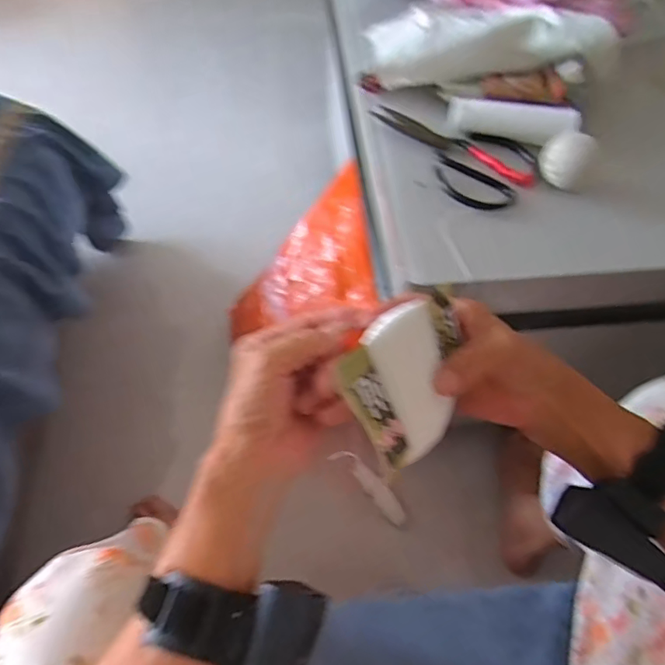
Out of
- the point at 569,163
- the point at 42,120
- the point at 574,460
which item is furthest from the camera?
the point at 42,120

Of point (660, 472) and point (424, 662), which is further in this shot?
point (424, 662)

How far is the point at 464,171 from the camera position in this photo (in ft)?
1.838

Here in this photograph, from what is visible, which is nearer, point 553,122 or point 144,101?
point 553,122

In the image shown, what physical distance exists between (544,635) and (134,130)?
6.271ft

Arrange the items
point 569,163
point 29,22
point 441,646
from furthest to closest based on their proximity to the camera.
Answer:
point 29,22
point 569,163
point 441,646

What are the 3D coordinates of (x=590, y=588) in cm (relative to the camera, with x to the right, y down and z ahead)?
(21.5, 21.4, 43.9)

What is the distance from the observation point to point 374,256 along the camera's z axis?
59.9 cm

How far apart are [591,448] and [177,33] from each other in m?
1.797

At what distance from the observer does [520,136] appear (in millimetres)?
570

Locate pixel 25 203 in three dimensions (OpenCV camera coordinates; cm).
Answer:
(-38.9, -16.3, 66.6)

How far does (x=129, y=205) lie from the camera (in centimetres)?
193.4

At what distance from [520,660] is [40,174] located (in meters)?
0.791

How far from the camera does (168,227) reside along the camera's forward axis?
1.967 metres

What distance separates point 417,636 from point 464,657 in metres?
0.043

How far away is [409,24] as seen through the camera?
63.0cm

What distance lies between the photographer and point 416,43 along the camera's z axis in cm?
59.7

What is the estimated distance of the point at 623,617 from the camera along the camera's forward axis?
0.405 metres

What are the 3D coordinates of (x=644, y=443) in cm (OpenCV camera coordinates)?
(20.3, 7.3, 34.2)

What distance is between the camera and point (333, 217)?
0.713 m

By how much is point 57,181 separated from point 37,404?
33.3cm

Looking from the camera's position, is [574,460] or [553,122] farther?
[553,122]

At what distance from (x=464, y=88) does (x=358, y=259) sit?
224 mm
